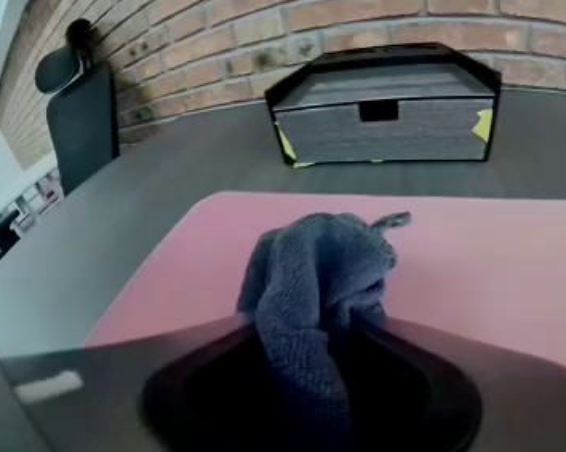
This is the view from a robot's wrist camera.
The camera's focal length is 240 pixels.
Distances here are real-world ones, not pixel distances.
How far is the spot at pixel x=390, y=55 from the spot at pixel x=350, y=313?
Answer: Somewhere around 32.3 centimetres.
dist the spot at pixel x=450, y=147 to the spot at pixel x=147, y=64?
Answer: They're about 73.4 centimetres apart.
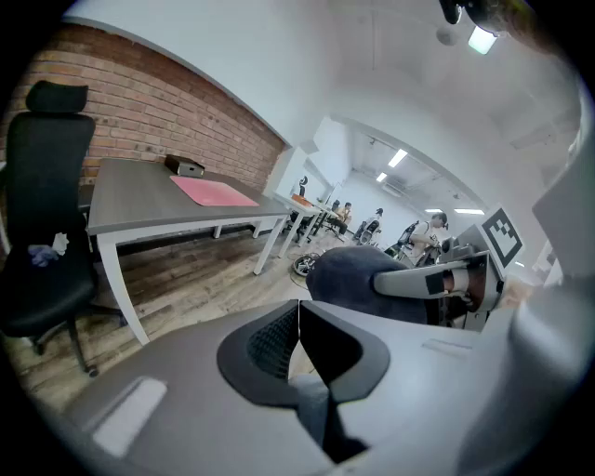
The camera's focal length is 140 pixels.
How far is the spot at pixel x=385, y=261 from the spot at pixel x=399, y=330?
Answer: Somewhere around 12.1 centimetres.
dist the spot at pixel x=231, y=246 to the spot at pixel x=219, y=302?
Answer: They're about 78.0 centimetres apart.
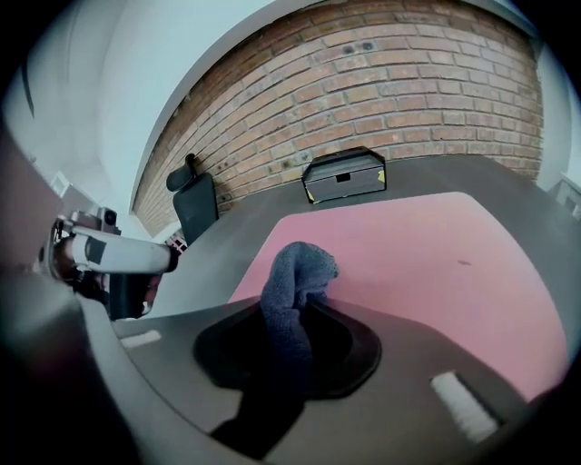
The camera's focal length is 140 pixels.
How far is the spot at pixel x=320, y=205 from the spot at pixel x=390, y=262?
Answer: Somewhere around 22.1 centimetres.
dist the spot at pixel x=318, y=212 to the spot at pixel x=284, y=299?
Answer: They're about 25.6 centimetres apart.
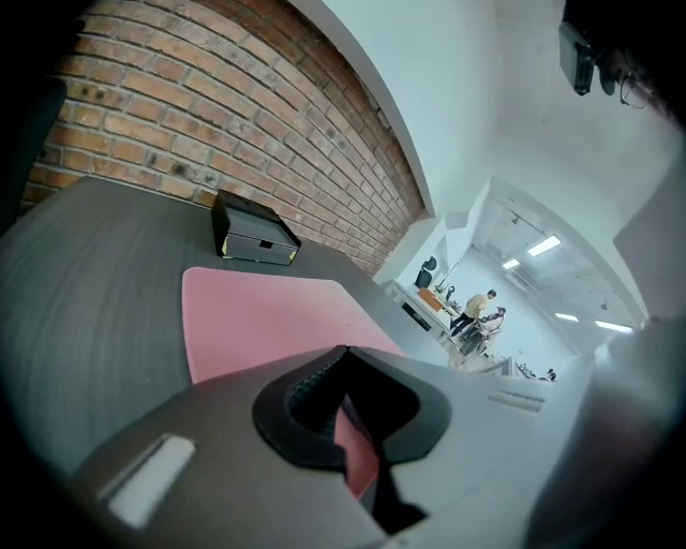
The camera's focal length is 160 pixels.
How far is the spot at pixel x=371, y=250 from the spot at pixel x=295, y=204?
Answer: Somewhere around 73.5 centimetres.
dist the spot at pixel x=257, y=151 to the spot at pixel x=274, y=222?
Answer: They're about 24.1 centimetres apart.
